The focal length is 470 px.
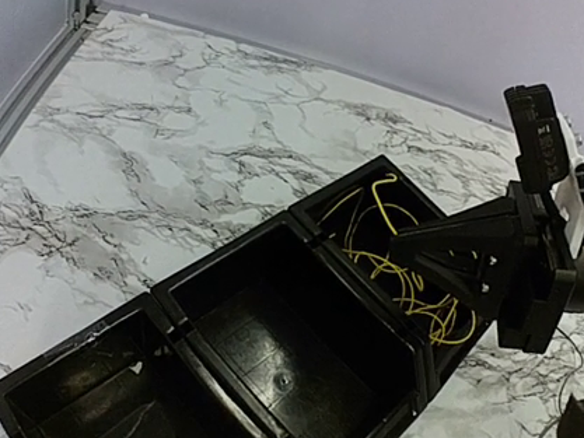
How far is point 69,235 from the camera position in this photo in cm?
37.4

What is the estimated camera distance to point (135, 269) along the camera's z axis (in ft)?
1.23

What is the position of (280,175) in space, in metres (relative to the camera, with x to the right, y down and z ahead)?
(-0.011, -0.044, 0.479)

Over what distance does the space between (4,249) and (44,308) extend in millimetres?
65

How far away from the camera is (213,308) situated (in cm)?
36.8

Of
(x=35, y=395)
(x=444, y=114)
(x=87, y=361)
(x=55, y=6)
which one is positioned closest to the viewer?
(x=35, y=395)

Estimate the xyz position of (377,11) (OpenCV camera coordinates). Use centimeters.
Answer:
(10.9, -27.6, 58.1)

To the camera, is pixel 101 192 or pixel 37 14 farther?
pixel 37 14

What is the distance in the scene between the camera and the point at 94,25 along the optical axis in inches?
22.10

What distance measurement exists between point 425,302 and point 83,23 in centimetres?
56.0

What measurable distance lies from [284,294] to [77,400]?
185 mm

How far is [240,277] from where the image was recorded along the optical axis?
14.22 inches

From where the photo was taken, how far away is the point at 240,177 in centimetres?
46.4

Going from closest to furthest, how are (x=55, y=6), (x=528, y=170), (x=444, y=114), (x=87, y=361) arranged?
(x=528, y=170) < (x=87, y=361) < (x=55, y=6) < (x=444, y=114)

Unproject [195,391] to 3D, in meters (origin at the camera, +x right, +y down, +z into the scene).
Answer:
(-0.061, 0.105, 0.275)

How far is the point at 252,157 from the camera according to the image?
48.5 centimetres

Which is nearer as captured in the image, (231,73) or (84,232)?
(84,232)

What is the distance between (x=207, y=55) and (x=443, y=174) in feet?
1.08

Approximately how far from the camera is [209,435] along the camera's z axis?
30.8cm

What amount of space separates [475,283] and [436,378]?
0.10 m

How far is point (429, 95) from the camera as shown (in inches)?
26.64

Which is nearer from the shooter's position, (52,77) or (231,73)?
(52,77)

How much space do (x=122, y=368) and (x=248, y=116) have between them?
1.013 feet
